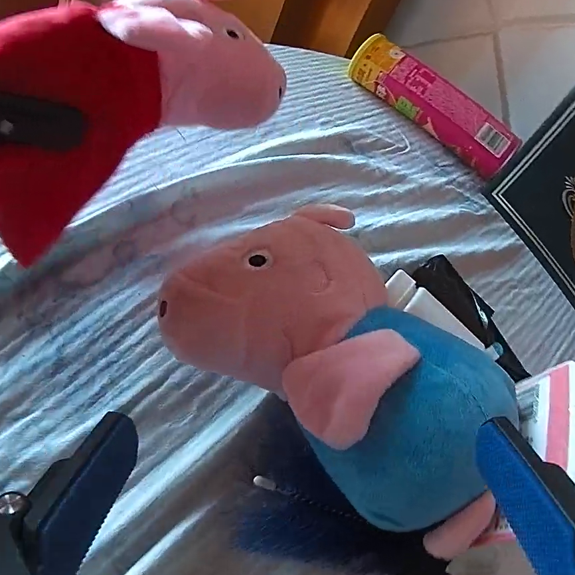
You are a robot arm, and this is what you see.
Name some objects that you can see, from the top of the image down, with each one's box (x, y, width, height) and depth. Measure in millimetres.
pink cylindrical snack canister: [348, 34, 175, 145]; 391 mm
blue pig plush toy: [159, 205, 359, 356]; 150 mm
black plastic package: [410, 254, 121, 128]; 279 mm

